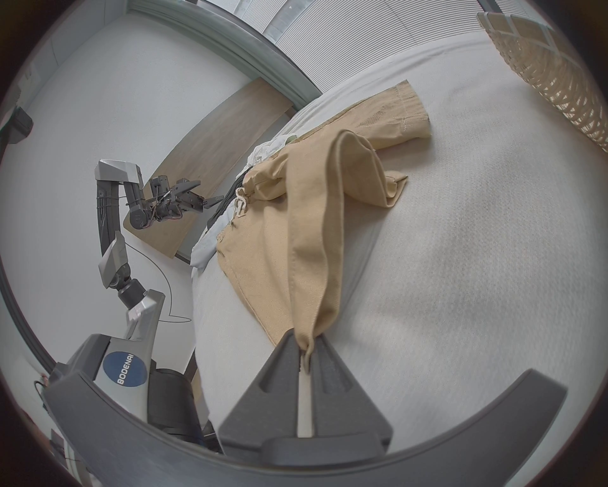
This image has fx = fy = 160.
**If I'm looking through this camera, how far away is the spot at <224, 183>?
A: 0.981 m B: 0.264 m C: 0.137 m D: 0.509 m**
A

**Checking: how far is the spot at <388, 104> from my camera right now?
A: 0.397 m B: 0.255 m C: 0.105 m D: 0.164 m**
D

**Say the depth of the spot at <179, 119>.
A: 1.156 m B: 0.778 m C: 1.719 m D: 2.555 m**
B

